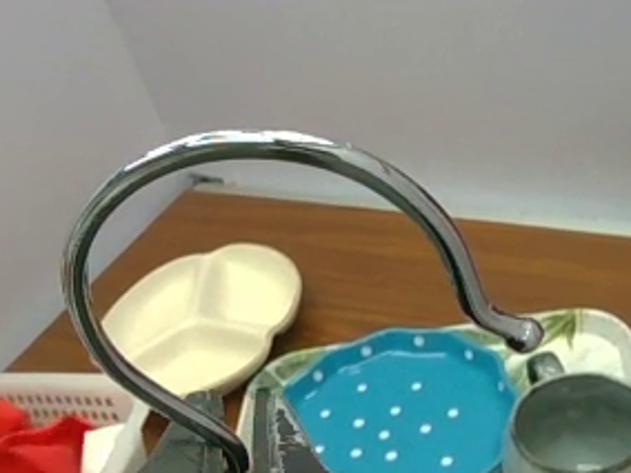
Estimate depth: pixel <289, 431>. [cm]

12.1 centimeters

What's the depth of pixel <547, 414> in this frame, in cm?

53.7 centimeters

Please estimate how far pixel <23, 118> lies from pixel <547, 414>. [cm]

65.1 centimeters

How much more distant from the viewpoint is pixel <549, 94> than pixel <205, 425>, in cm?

64.8 centimeters

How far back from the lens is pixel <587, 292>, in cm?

72.4 centimeters

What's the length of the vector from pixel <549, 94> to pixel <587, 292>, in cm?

17.3 centimeters

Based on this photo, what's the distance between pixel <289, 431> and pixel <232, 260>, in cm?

75.7 centimeters

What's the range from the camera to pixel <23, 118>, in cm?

93.5 centimeters

